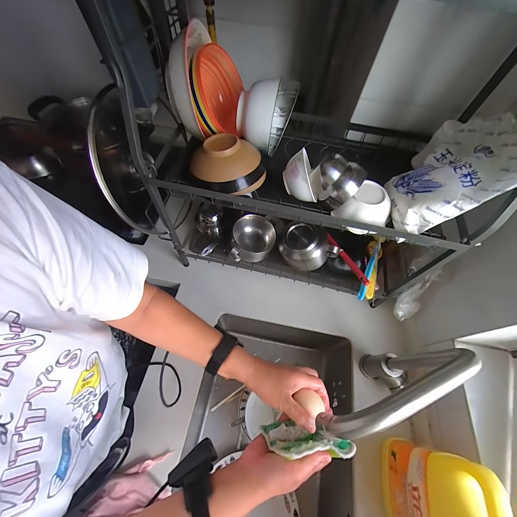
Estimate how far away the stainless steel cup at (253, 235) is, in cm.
58.6
